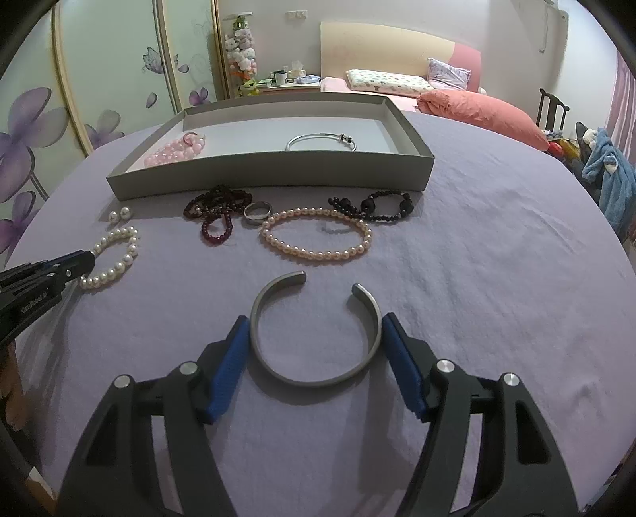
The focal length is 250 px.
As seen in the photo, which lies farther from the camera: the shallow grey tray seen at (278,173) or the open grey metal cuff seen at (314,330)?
shallow grey tray
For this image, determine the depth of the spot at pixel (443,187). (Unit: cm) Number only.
20.0
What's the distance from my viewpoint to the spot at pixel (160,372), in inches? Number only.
4.1
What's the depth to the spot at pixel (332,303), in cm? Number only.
13.1
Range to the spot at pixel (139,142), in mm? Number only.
323
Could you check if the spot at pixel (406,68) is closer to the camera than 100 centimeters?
No.
